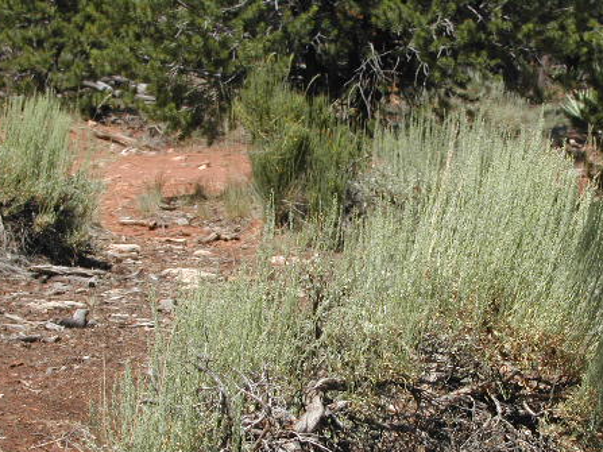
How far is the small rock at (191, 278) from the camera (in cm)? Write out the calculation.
Opposite edges: (160, 274), (215, 277)
Actual size: about 37.3 cm
Size in pixels = sqrt((215 - 160)^2 + (277 - 274)^2) = 55 px
Focal length: about 1080 px
Depth = focal length * actual size / size in pixels = 1080 * 37.3 / 55 = 732.4 cm
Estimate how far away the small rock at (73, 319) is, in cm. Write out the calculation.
Opposite edges: (56, 322), (89, 321)
Actual size: about 18.5 cm
Size in pixels = sqrt((89 - 56)^2 + (322 - 321)^2) = 33 px
Depth = focal length * actual size / size in pixels = 1080 * 18.5 / 33 = 605.5 cm
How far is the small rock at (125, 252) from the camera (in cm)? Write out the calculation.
Opposite edges: (105, 251), (140, 251)
Actual size: about 25.7 cm
Size in pixels = 140 - 105 = 35 px
Depth = focal length * actual size / size in pixels = 1080 * 25.7 / 35 = 793.0 cm
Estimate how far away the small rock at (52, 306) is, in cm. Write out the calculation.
Opposite edges: (26, 305), (86, 305)
Actual size: about 35.7 cm
Size in pixels = 86 - 26 = 60 px
Depth = focal length * actual size / size in pixels = 1080 * 35.7 / 60 = 642.6 cm
